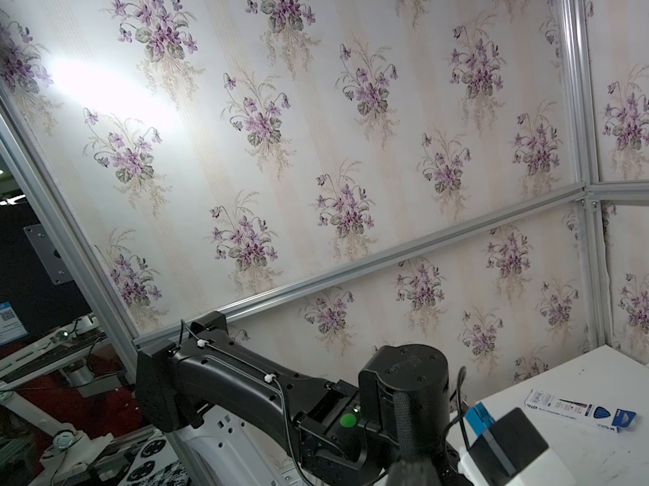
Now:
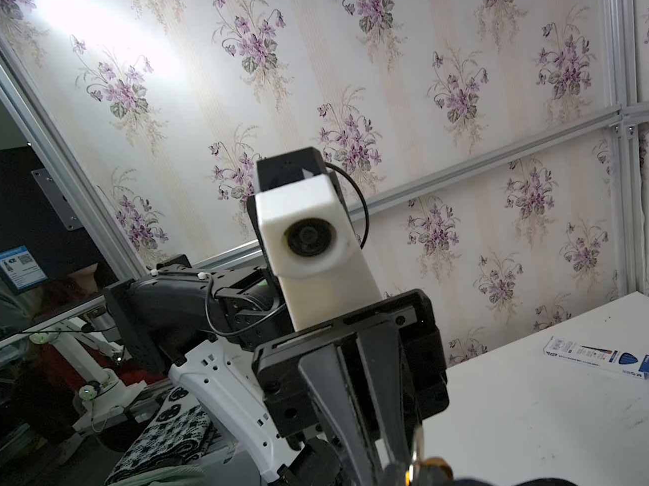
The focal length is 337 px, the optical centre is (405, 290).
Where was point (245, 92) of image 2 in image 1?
[249, 162]
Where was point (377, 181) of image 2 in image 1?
[369, 243]
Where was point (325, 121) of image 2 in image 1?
[322, 189]
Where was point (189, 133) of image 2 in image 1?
[192, 198]
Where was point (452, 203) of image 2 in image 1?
[438, 263]
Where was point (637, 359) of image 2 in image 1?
[610, 413]
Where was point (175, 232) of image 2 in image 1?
[170, 290]
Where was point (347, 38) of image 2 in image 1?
[345, 119]
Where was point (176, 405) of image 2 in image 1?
[150, 462]
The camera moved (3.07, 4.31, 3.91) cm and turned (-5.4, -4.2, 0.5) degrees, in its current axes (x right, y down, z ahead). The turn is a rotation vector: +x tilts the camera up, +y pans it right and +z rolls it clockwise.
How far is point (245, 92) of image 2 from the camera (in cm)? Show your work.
In image 1: (249, 162)
Lens distortion: small, but non-square pixels can throw off triangulation
Depth: about 59.5 cm
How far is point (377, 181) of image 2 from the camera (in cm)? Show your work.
In image 1: (369, 243)
Lens distortion: small, but non-square pixels can throw off triangulation
Depth: about 67.8 cm
